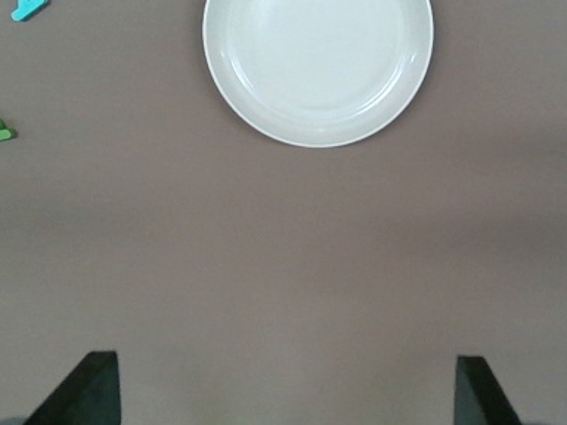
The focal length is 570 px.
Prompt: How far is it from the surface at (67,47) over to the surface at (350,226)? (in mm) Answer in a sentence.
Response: Measured point to point, the surface at (67,47) and the surface at (350,226) are 314 millimeters apart.

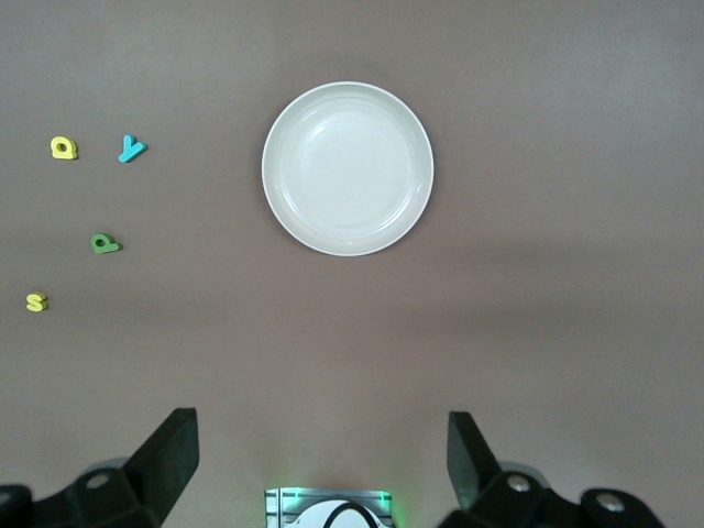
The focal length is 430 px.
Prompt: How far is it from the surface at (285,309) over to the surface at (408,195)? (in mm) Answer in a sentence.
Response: Measured point to point, the surface at (285,309) and the surface at (408,195) are 219 millimeters apart.

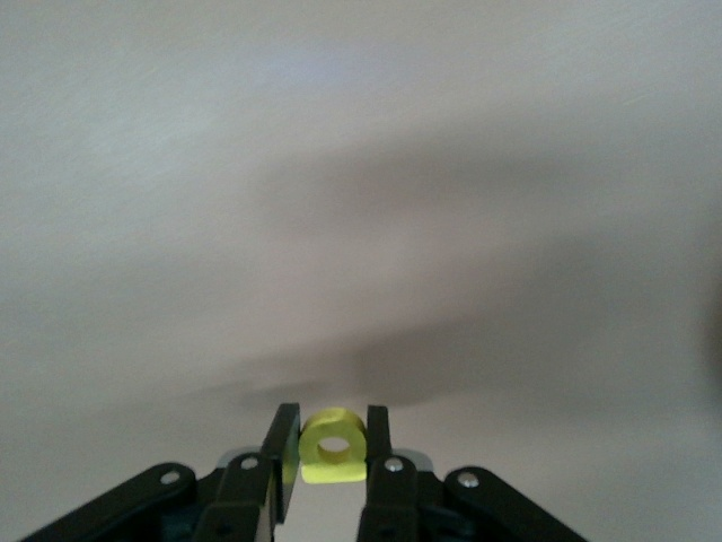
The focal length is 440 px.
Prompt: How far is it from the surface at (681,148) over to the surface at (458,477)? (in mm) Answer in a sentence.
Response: Measured point to point, the surface at (681,148) and the surface at (458,477) are 160 millimeters apart.

